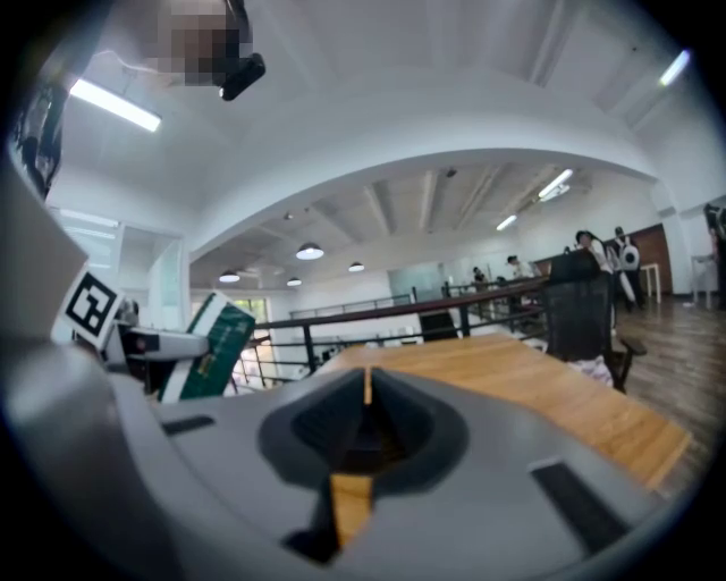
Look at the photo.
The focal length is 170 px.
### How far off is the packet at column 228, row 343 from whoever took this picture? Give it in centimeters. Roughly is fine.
17 cm

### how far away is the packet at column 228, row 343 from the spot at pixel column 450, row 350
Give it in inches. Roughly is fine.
35 in

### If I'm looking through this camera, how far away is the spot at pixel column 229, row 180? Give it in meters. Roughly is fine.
1.78 m

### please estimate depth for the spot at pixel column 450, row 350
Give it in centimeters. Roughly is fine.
78 cm

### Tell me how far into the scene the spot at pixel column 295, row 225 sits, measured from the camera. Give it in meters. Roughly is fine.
4.80 m

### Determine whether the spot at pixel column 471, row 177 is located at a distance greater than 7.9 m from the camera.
no

